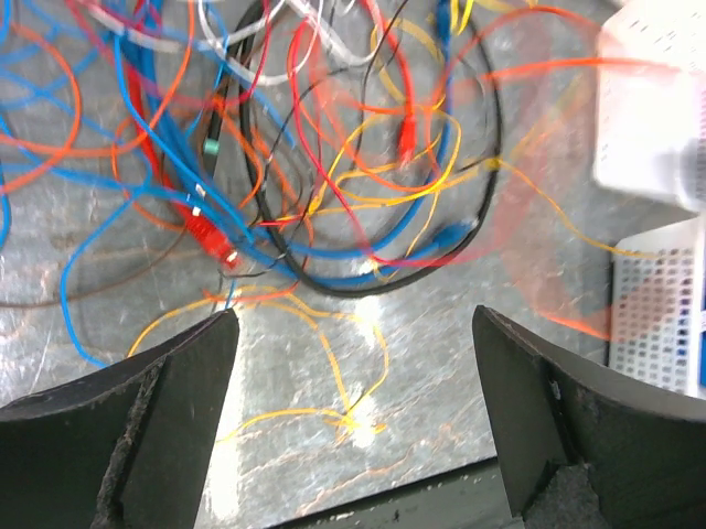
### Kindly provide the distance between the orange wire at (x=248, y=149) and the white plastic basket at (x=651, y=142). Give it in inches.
15.8

